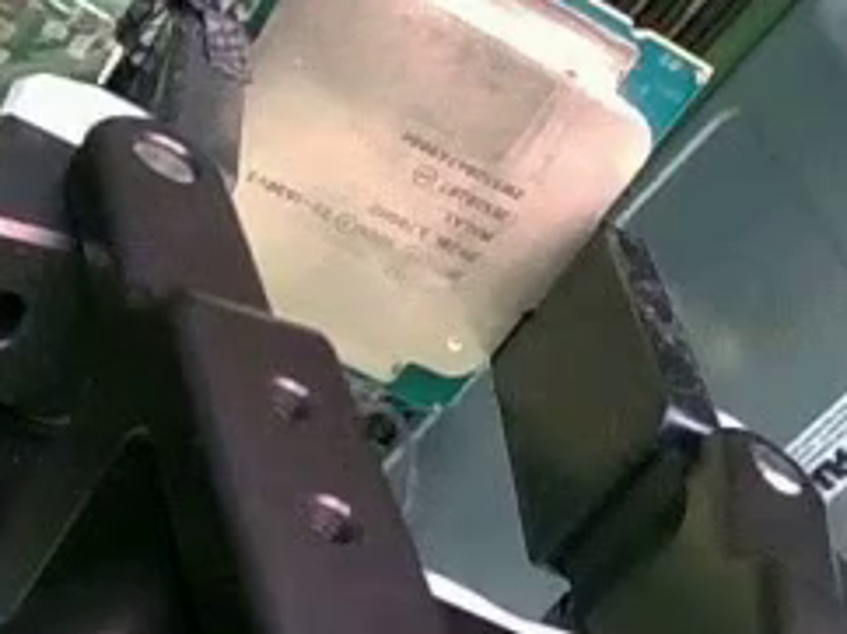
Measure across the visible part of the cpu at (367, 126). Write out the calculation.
True size ≈ 4.3 cm
Opposite edges: (250, 58), (576, 249)
Size in pixels = √((576 − 250)² + (249 − 58)²) = 378 px
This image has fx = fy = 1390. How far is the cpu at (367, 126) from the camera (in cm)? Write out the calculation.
Distance = focal length × true size / size in pixels = 1390 × 4.3 / 378 = 15.8 cm
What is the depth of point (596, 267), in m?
0.15
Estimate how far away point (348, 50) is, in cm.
14.2
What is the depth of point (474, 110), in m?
0.15
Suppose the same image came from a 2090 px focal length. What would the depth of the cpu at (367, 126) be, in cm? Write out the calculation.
Distance = focal length × true size / size in pixels = 2090 × 4.3 / 378 = 23.8 cm
